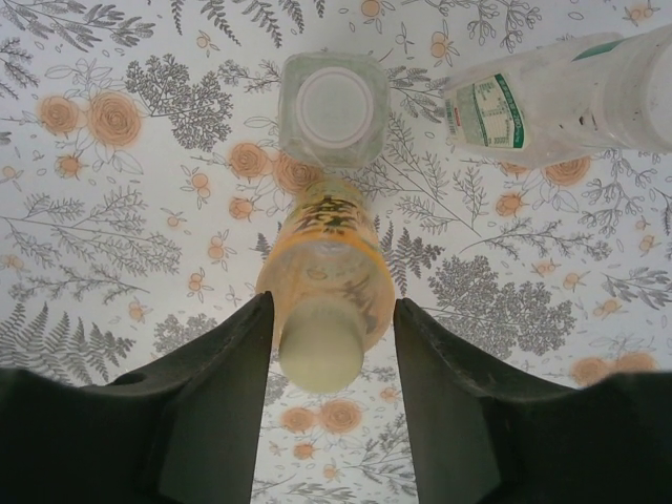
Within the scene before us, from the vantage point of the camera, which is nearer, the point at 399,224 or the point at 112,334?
the point at 399,224

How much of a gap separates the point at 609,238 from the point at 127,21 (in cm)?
42.0

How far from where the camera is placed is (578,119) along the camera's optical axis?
0.475ft

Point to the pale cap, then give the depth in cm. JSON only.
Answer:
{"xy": [320, 355], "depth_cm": 13.7}

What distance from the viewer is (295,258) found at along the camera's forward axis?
0.548ft

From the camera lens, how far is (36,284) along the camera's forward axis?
356mm

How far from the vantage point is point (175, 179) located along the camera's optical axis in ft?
1.087

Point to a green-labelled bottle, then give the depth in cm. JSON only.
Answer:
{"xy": [546, 101], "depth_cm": 16.3}

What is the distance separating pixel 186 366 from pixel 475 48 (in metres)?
0.313

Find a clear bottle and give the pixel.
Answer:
(296,145)

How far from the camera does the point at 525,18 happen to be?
0.301 m

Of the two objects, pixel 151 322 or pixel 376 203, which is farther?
pixel 151 322

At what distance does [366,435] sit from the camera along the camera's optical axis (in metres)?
0.408

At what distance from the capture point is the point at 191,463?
0.226ft

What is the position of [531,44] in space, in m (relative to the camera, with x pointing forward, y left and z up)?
(0.306, -0.145, 0.154)

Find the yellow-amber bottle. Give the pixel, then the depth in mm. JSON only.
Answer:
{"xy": [328, 252], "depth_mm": 165}

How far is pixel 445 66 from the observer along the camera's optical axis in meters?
0.310

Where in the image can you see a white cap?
(332, 105)

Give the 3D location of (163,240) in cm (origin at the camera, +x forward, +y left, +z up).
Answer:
(34.6, 14.7, 0.8)

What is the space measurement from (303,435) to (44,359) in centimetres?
25.3

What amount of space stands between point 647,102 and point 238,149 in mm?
268

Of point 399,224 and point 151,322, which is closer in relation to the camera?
point 399,224
